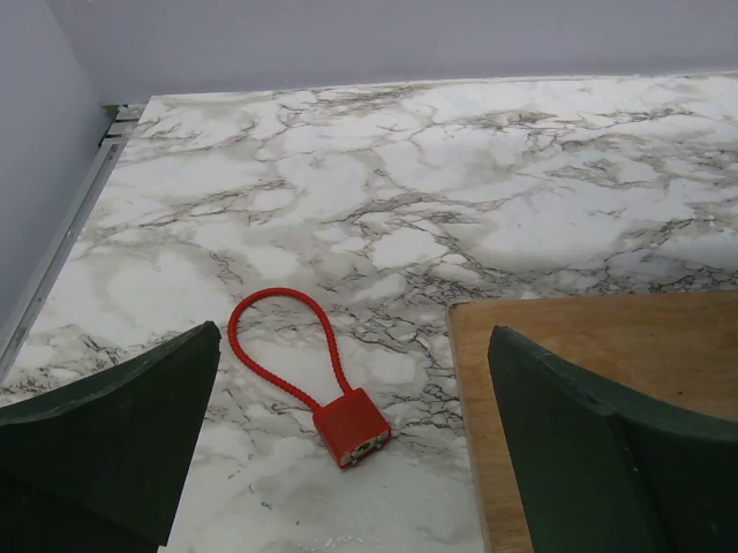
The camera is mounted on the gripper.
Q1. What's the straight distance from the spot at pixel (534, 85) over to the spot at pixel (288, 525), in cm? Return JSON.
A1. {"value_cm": 49.4}

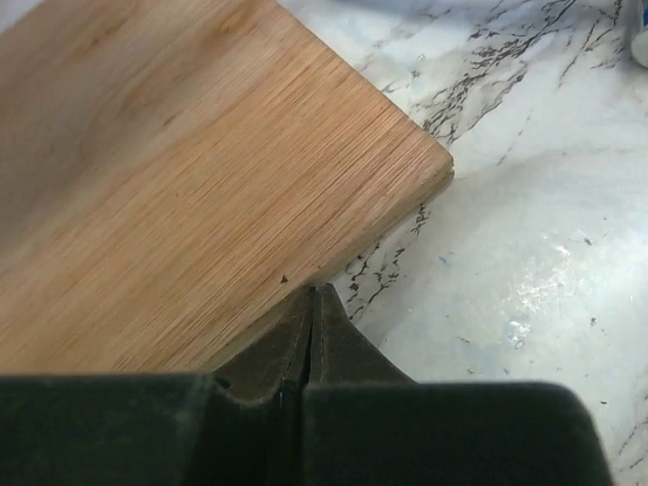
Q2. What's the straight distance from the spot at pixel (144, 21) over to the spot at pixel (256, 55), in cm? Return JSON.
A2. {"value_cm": 6.3}

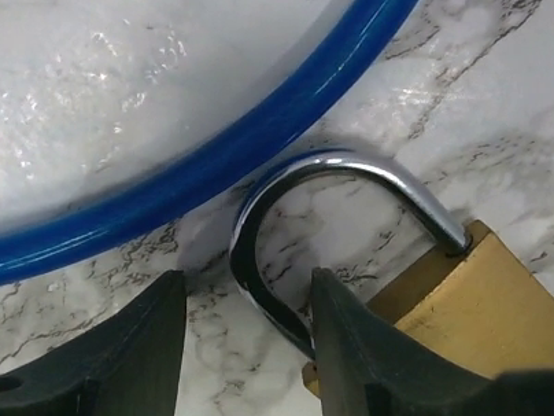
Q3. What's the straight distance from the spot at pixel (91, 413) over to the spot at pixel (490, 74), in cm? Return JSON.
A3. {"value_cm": 11.8}

